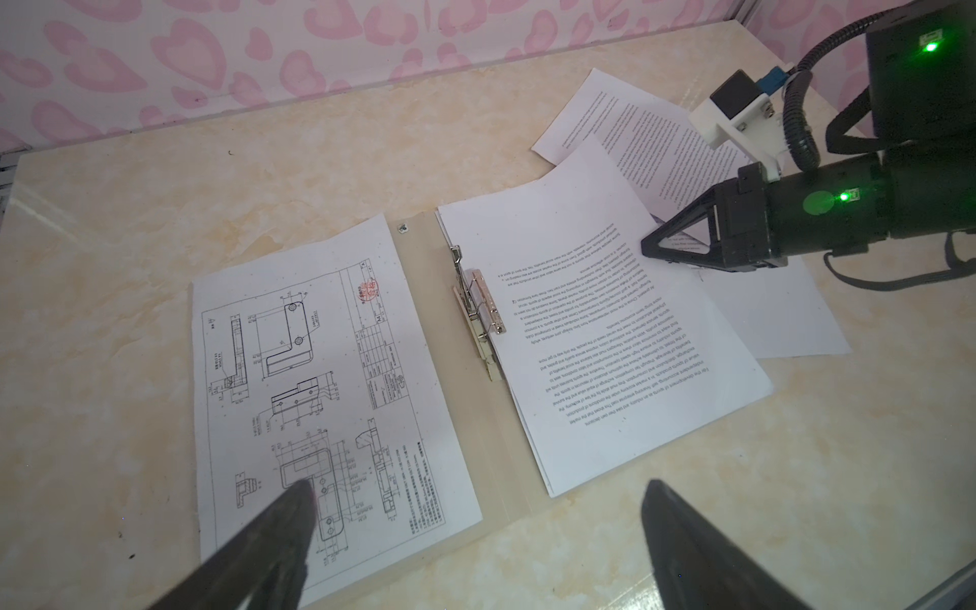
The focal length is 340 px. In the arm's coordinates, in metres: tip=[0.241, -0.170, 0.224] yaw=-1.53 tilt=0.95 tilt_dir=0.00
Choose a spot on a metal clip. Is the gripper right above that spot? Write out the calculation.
Metal clip: at (479, 311)
Where the gripper would land: (458, 499)
Gap right in the picture ≈ 0.018 m
Gap up in the picture ≈ 0.155 m
Picture right, in the arm's axes = (cos(yaw), sin(yaw)) = (cos(-1.53), sin(-1.53)) = (0.041, -0.999)
Picture up, in the arm's axes = (-sin(yaw), cos(yaw)) = (0.999, 0.041)
Move = gap right × picture right + gap up × picture up = 0.018 × (0.041, -0.999) + 0.155 × (0.999, 0.041) = (0.156, -0.012) m
Goal = tip + move = (0.241, -0.170) + (0.156, -0.012) = (0.397, -0.182) m
Length of the move = √(0.156² + (-0.012)²) = 0.156 m
Lined up (within 0.02 m)? 0.156 ≥ 0.02, so no
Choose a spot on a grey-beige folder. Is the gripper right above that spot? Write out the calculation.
Grey-beige folder: at (423, 296)
Where the gripper would land: (458, 499)
Gap right in the picture ≈ -0.040 m
Gap up in the picture ≈ 0.177 m
Picture right, in the arm's axes = (cos(yaw), sin(yaw)) = (cos(-1.53), sin(-1.53)) = (0.041, -0.999)
Picture up, in the arm's axes = (-sin(yaw), cos(yaw)) = (0.999, 0.041)
Move = gap right × picture right + gap up × picture up = -0.040 × (0.041, -0.999) + 0.177 × (0.999, 0.041) = (0.175, 0.047) m
Goal = tip + move = (0.241, -0.170) + (0.175, 0.047) = (0.416, -0.123) m
Length of the move = √(0.175² + 0.047²) = 0.181 m
Lined up (within 0.02 m)? 0.181 ≥ 0.02, so no
